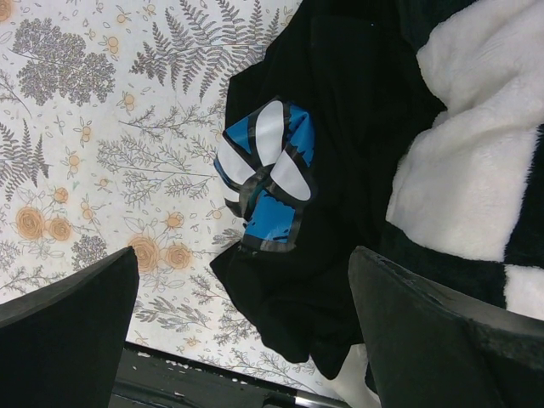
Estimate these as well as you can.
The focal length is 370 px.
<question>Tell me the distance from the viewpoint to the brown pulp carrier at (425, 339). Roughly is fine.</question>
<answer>No brown pulp carrier in view, so I can't say.</answer>
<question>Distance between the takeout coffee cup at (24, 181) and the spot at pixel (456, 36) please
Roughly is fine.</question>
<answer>I can't answer that: there isn't a takeout coffee cup in the photo.</answer>
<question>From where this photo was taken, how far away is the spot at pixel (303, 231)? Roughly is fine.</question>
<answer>Approx. 11 inches.</answer>
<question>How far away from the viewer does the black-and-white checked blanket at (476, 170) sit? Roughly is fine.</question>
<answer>Approx. 8 inches.</answer>
